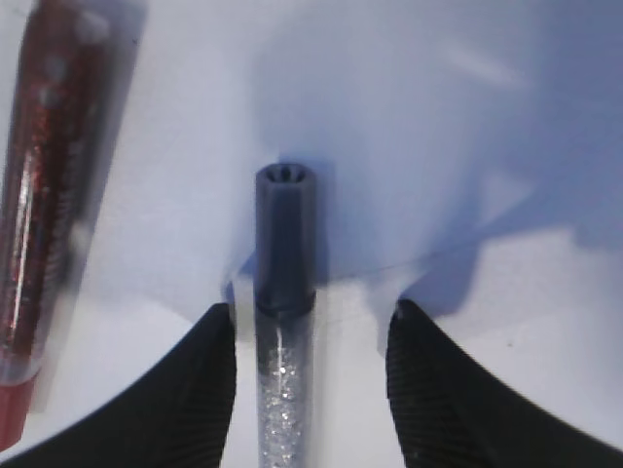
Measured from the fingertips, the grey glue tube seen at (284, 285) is 2.3 cm away.
